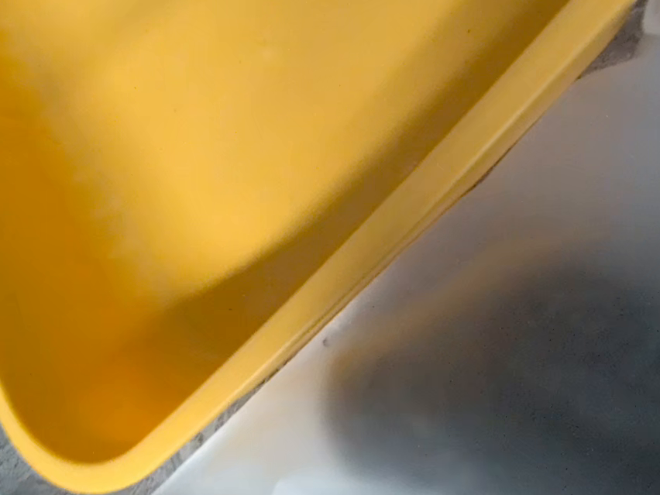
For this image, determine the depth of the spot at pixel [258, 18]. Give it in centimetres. That's 20.8 centimetres.
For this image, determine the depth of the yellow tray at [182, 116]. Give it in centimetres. That's 22.3 centimetres.
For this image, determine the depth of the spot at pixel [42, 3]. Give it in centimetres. That's 27.9 centimetres.
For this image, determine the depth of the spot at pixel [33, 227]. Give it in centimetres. That's 21.4 centimetres.
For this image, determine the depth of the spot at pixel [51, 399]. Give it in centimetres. That's 17.2 centimetres.
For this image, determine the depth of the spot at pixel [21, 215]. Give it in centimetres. That's 21.3 centimetres.
